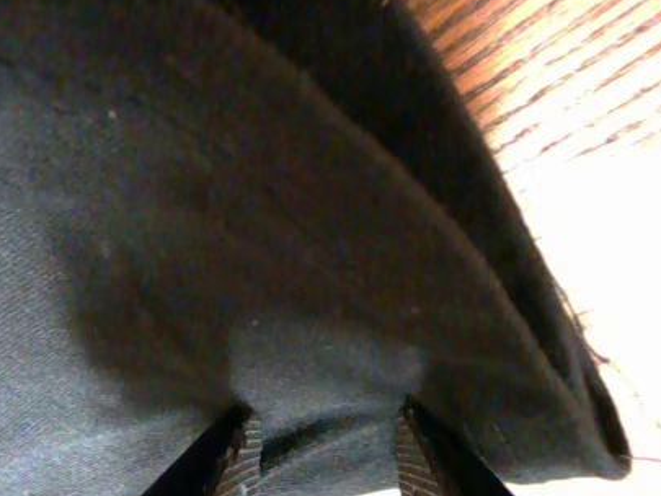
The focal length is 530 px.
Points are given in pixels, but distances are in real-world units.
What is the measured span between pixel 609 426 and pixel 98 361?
0.297 feet

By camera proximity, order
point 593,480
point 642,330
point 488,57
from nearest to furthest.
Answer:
point 488,57 → point 642,330 → point 593,480

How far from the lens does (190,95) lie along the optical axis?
6.3 cm

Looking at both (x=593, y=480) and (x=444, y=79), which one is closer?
(x=444, y=79)

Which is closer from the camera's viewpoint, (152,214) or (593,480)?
(152,214)

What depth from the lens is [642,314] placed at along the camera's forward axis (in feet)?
0.271

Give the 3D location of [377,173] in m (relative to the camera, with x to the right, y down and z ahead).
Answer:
(0.006, -0.010, 0.068)

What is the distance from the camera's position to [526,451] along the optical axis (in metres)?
0.095

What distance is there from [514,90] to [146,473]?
3.83 inches

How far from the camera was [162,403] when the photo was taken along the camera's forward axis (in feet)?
0.300

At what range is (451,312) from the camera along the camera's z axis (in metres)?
0.078

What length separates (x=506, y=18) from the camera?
0.194ft

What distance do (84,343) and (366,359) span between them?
0.148 feet

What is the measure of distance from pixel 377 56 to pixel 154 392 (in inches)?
2.57

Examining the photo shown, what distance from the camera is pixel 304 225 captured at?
7.1 centimetres

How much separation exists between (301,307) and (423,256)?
20 mm

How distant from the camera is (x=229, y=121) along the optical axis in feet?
0.211

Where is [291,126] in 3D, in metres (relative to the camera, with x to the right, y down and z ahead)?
(-0.005, -0.015, 0.065)

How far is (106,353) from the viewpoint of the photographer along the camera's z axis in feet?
0.280

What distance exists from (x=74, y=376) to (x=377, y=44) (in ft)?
0.234

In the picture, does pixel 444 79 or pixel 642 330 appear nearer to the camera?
pixel 444 79

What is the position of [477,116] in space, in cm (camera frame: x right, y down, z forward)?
(1.8, -1.6, 6.6)

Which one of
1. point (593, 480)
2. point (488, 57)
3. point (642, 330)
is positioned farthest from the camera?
point (593, 480)
